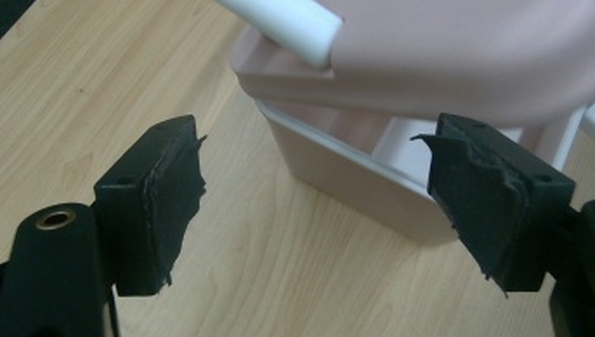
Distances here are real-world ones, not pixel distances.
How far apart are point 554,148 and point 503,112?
9.9 cm

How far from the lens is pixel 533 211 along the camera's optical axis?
0.244ft

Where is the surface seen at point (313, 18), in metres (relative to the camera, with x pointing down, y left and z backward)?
(-0.050, -0.005, -0.122)

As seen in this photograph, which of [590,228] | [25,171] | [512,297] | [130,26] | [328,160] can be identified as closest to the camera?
[590,228]

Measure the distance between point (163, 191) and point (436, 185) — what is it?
0.076 meters

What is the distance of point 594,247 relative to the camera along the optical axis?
0.064 meters

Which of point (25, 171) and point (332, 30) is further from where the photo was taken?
point (25, 171)

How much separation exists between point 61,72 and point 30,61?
0.042 metres

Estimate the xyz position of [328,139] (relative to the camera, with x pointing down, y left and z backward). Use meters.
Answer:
(-0.015, -0.016, -0.190)

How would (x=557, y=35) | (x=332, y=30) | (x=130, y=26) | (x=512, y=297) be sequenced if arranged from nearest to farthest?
(x=557, y=35) < (x=332, y=30) < (x=512, y=297) < (x=130, y=26)

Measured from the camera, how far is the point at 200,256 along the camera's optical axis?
306 mm

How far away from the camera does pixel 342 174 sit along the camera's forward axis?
0.740 feet

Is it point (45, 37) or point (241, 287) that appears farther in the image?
point (45, 37)

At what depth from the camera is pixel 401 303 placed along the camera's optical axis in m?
0.284

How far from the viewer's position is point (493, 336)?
27.3 centimetres

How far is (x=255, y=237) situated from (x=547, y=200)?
9.93 inches

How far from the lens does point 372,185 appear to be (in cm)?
21.2

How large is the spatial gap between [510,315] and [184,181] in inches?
10.89

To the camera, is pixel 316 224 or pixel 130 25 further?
pixel 130 25

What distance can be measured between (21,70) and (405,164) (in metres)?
0.400

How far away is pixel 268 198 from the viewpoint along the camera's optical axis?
1.035 ft

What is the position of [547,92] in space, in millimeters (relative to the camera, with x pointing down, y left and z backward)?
(-22, -73, -110)

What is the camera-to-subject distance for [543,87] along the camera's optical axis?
0.109 m
